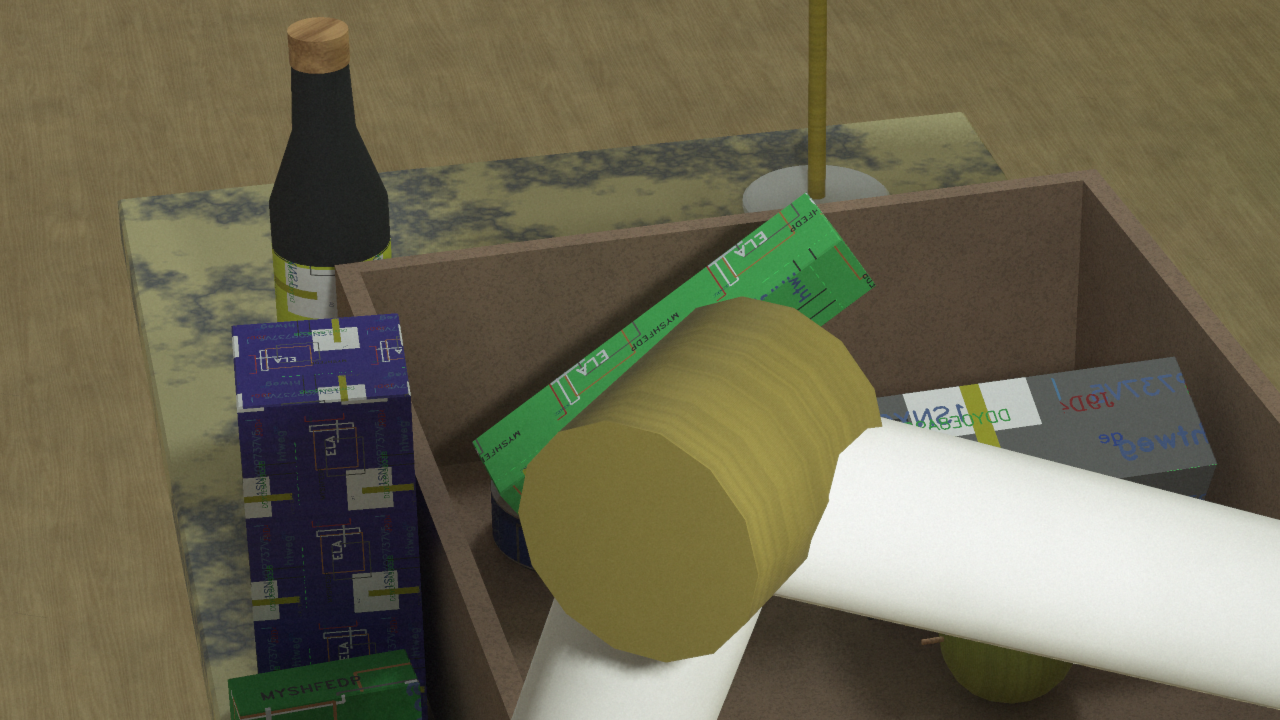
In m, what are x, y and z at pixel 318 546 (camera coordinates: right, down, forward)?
(-0.139, 0.081, 1.614)

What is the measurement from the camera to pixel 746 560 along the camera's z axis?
1052 millimetres

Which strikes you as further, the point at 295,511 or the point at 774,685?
the point at 774,685

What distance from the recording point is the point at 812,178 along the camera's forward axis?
2153 mm

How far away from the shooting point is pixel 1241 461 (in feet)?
5.746

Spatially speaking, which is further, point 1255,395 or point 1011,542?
point 1255,395

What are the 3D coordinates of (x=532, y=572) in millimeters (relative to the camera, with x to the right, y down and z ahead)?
(-52, 104, 1817)

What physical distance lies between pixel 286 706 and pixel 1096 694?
1.249ft

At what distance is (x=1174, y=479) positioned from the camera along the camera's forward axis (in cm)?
173.6

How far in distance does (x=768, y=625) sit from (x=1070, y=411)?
0.577ft

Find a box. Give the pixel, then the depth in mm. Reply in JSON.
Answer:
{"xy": [329, 491], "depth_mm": 1601}

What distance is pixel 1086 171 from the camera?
1.930 meters

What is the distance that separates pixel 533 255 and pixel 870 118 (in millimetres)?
2195

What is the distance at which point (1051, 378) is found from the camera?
5.760 feet

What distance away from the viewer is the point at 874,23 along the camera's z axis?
425.0cm

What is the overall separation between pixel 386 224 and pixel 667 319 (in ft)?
0.587

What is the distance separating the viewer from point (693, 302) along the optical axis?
5.817 ft

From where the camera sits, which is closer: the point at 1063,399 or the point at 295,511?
the point at 295,511
